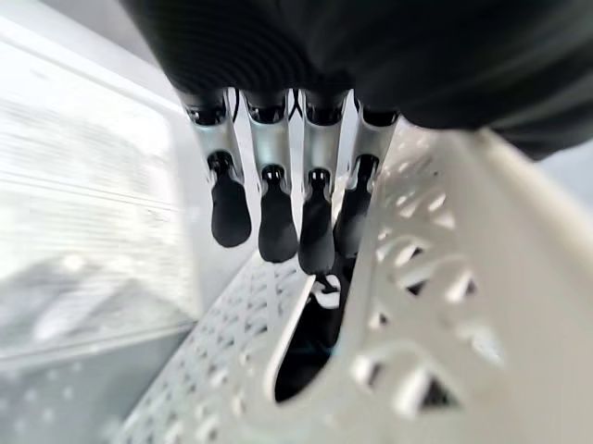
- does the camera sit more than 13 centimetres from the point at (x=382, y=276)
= Nope.
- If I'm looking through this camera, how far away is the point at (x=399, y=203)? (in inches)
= 4.5
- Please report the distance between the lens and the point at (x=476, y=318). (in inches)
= 2.4
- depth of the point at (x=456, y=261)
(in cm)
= 7.7
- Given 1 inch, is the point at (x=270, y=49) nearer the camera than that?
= Nope.
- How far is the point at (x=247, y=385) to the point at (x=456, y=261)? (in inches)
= 3.5
